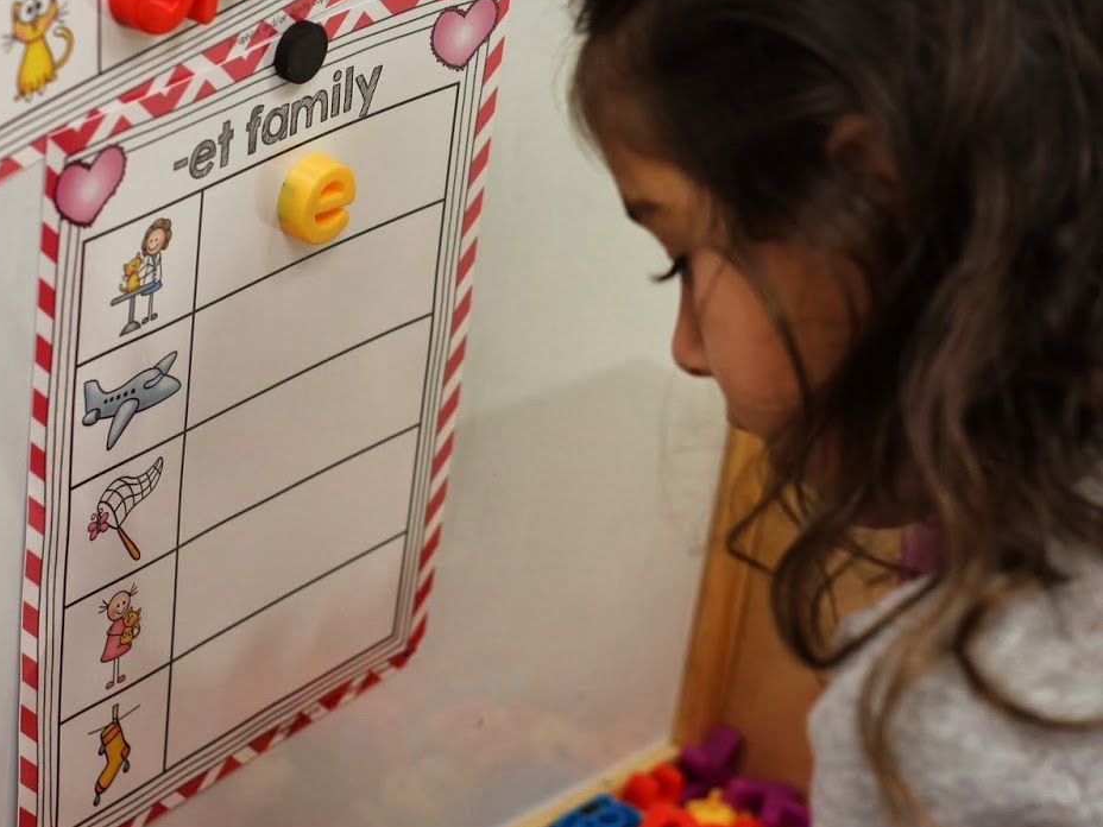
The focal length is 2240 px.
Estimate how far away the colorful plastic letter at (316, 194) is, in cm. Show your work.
Edges: (316, 152), (316, 248)
Physical size ≈ 3.8 cm
Size in pixels = 248 − 152 = 96 px
Depth = focal length × physical size / size in pixels = 2240 × 3.8 / 96 = 88.7 cm
